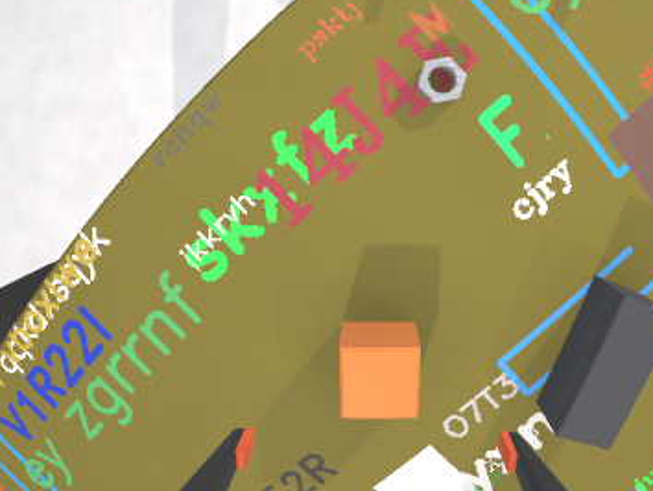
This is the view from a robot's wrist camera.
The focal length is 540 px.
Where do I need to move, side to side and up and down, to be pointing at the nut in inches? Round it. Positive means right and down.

(+1, -5)

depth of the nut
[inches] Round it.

9

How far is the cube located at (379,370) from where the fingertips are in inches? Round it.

3

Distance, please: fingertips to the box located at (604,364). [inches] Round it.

5

